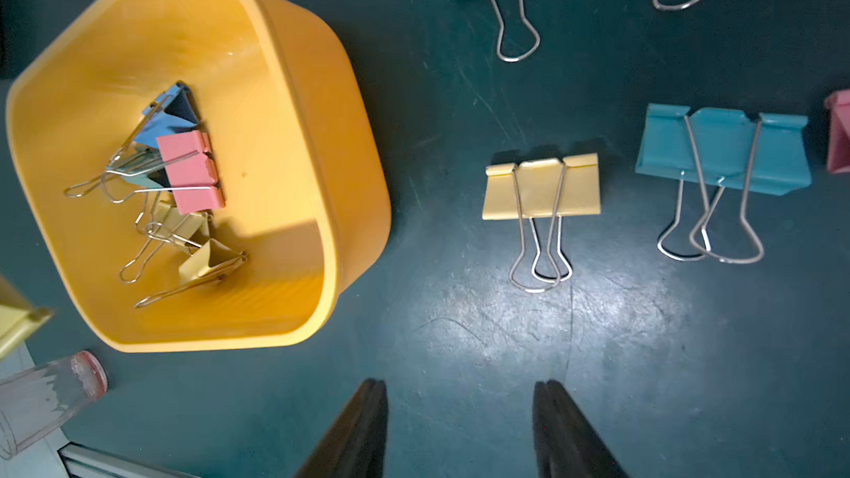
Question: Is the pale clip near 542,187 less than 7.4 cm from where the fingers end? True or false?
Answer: False.

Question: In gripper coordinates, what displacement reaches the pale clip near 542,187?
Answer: Right by 4.0 cm, up by 2.5 cm, forward by 8.1 cm.

